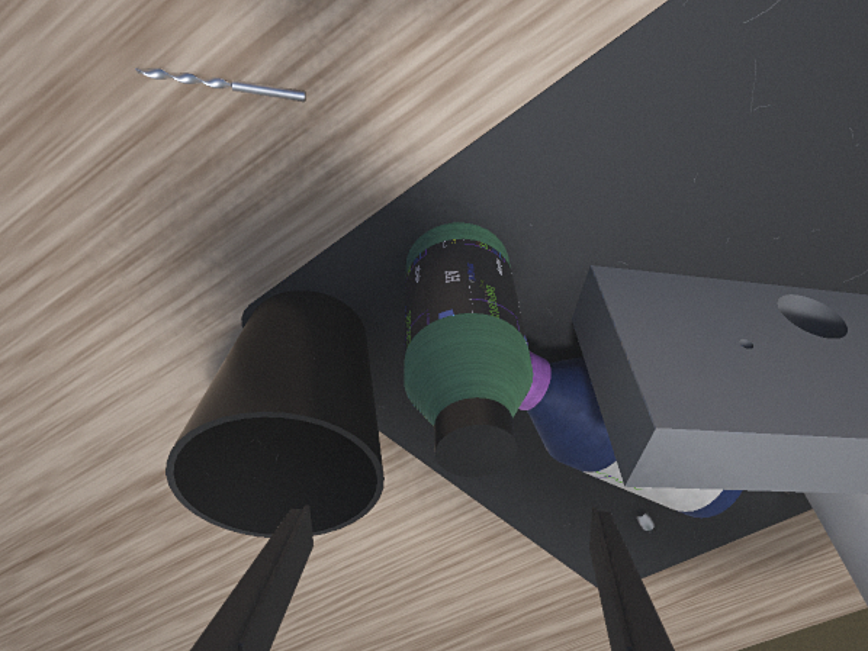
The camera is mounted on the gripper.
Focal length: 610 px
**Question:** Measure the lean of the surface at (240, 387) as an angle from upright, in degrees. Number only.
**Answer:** 8

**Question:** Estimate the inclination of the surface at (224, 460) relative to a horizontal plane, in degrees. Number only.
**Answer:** 82

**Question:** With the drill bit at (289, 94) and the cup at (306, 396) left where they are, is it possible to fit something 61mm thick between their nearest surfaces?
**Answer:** yes

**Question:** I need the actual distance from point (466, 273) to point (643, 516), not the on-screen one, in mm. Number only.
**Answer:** 296

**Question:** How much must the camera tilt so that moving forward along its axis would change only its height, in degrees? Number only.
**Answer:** 40

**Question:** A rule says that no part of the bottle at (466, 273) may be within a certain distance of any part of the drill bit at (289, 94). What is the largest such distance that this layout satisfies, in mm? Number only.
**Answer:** 79

